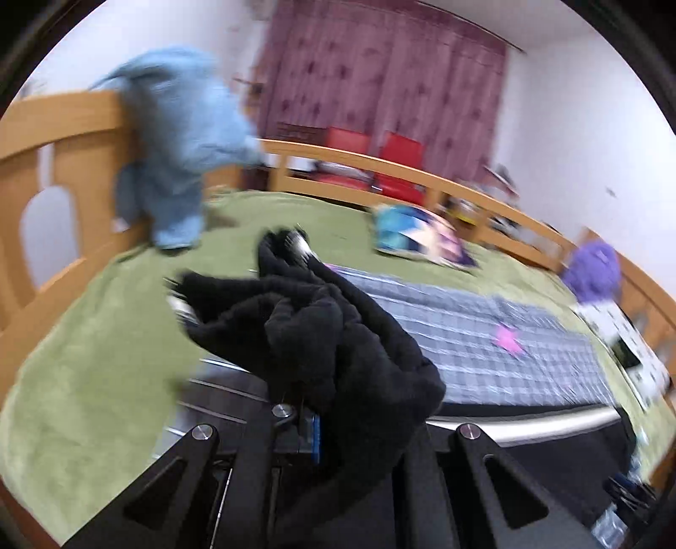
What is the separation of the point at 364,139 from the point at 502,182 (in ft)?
4.11

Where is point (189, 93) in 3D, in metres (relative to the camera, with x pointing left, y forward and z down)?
(0.271, 0.320, -0.375)

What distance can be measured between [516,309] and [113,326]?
93.6 centimetres

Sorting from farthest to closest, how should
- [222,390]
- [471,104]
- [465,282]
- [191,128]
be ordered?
[471,104], [465,282], [191,128], [222,390]

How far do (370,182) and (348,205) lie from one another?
2.842 feet

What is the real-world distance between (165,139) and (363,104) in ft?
6.76

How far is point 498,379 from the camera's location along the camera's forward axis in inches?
15.33

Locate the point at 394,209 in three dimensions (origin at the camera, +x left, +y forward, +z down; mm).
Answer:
(-210, 854, -294)

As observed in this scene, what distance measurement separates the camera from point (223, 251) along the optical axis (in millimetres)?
575

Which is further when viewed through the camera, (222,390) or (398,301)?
(398,301)

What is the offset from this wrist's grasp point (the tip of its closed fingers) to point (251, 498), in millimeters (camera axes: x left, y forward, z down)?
(19, -86, 13)

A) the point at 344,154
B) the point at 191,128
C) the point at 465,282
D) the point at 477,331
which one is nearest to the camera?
the point at 191,128

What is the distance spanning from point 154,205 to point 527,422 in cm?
86.5

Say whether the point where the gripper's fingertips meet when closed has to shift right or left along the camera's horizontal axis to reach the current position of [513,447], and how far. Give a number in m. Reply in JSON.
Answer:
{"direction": "right", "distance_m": 0.256}

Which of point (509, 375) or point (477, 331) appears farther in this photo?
point (477, 331)

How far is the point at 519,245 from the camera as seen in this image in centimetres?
108.6

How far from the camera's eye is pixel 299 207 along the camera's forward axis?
0.91 m

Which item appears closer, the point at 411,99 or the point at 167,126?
the point at 167,126

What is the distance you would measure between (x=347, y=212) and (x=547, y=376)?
85.3 centimetres

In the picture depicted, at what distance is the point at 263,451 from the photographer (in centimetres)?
6.2

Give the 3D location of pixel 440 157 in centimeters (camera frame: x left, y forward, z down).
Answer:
(-99.7, 205.0, -127.5)

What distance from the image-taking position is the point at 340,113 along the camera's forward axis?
1.86 metres

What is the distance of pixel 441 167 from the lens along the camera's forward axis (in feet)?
6.91

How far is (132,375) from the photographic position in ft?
0.84

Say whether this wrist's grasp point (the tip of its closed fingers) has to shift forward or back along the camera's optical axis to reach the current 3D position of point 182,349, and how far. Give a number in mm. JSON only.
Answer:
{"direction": "forward", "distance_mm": 191}

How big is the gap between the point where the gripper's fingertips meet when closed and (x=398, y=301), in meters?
0.41

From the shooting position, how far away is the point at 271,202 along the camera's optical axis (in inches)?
36.02
